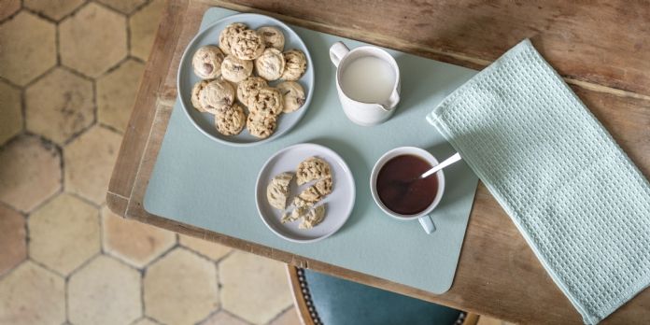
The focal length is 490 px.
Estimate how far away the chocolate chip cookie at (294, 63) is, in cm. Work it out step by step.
Edges: (294, 48), (294, 80)
Actual size ≈ 5.2 cm
Apparent size = 80 - 48 = 32 px
Distance = focal length * actual size / apparent size = 490 * 5.2 / 32 = 79.6 cm
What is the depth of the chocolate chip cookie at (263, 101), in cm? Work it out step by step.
Edges: (247, 102), (283, 102)
Actual size ≈ 5.6 cm
Apparent size = 283 - 247 = 36 px
Distance = focal length * actual size / apparent size = 490 * 5.6 / 36 = 76.2 cm
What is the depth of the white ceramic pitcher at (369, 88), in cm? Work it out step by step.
Edges: (364, 45), (364, 125)
Actual size ≈ 11.9 cm
Apparent size = 125 - 45 = 80 px
Distance = focal length * actual size / apparent size = 490 * 11.9 / 80 = 72.9 cm
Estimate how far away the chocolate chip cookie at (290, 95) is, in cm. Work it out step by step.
Edges: (286, 80), (294, 111)
Actual size ≈ 5.2 cm
Apparent size = sqrt((294 - 286)^2 + (111 - 80)^2) = 32 px
Distance = focal length * actual size / apparent size = 490 * 5.2 / 32 = 79.6 cm
